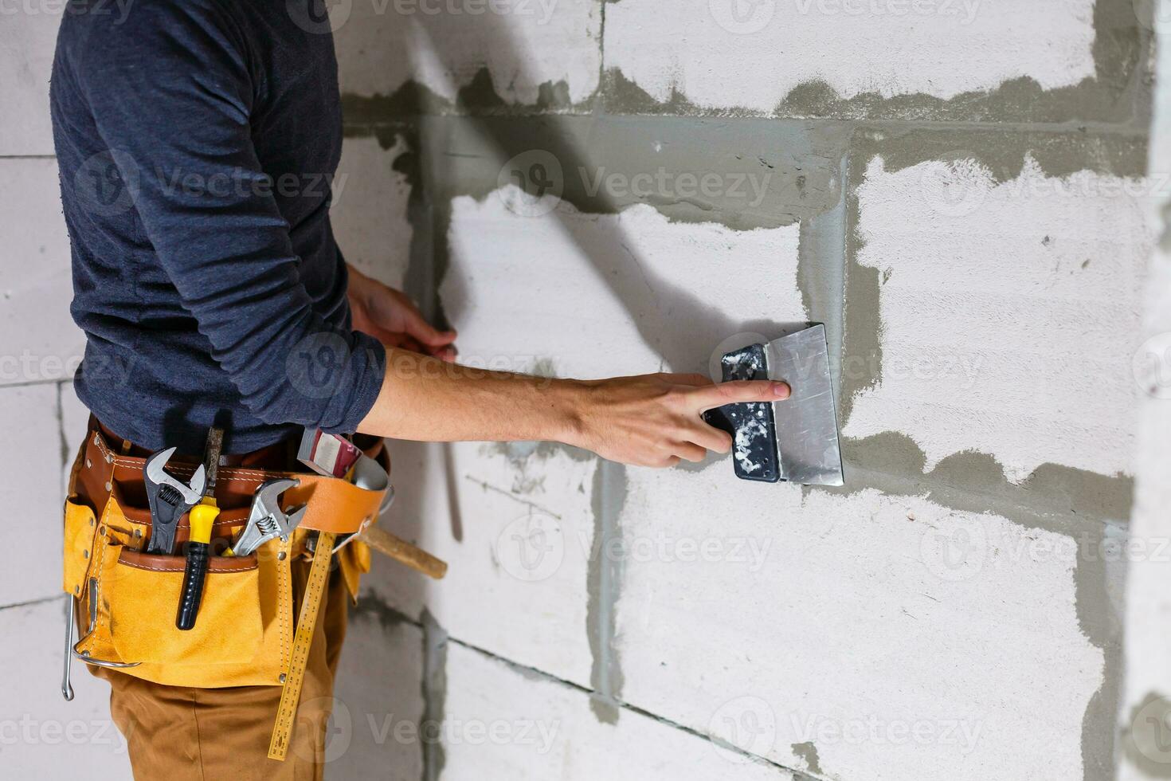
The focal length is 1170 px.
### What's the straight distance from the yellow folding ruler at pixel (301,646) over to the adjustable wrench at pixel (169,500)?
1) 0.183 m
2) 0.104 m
1

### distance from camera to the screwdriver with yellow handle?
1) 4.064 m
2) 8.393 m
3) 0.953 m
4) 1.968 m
3

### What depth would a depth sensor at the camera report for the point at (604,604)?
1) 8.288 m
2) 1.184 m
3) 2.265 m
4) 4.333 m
2

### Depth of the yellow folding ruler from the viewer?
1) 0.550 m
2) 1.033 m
2

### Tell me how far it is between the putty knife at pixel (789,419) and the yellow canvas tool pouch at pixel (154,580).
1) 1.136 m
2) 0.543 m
2

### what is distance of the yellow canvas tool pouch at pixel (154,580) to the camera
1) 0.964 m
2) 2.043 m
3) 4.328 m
1

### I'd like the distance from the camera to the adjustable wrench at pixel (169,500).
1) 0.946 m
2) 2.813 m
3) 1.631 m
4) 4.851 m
1

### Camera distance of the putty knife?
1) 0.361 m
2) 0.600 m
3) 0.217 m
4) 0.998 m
4

